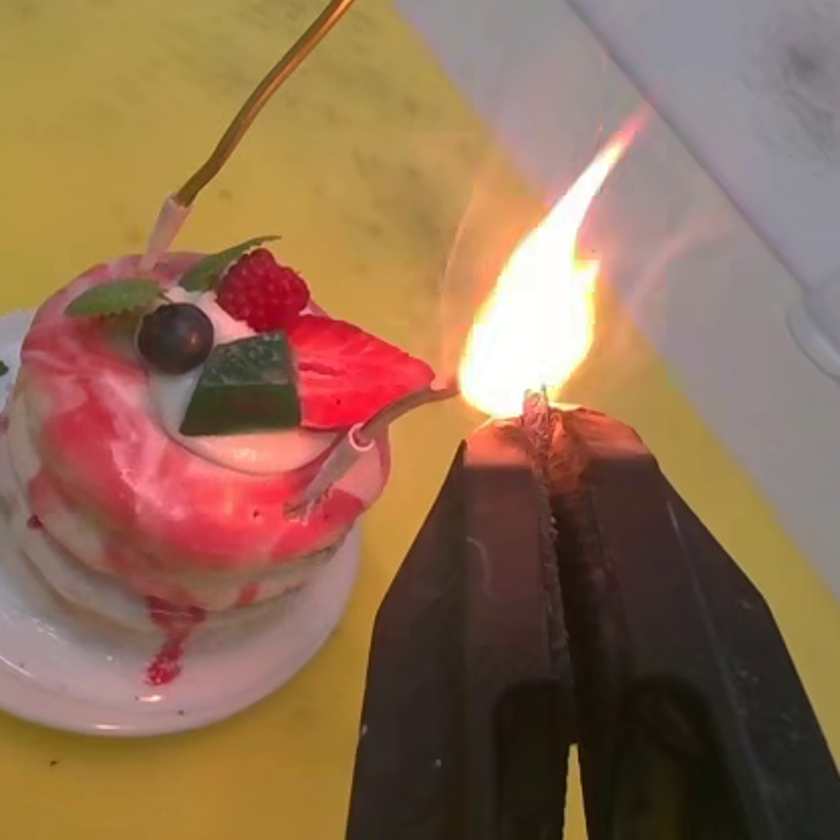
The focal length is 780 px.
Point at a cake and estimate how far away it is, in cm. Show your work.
Location: (184, 395)
Edges: (60, 599), (300, 279)
Size in pixels = sqrt((300 - 60)^2 + (599 - 279)^2) = 400 px
Physical size ≈ 8.7 cm
Distance = focal length * physical size / size in pixels = 780 * 8.7 / 400 = 17.0 cm
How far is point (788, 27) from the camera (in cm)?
58.4
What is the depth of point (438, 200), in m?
0.373
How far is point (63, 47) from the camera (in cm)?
29.8
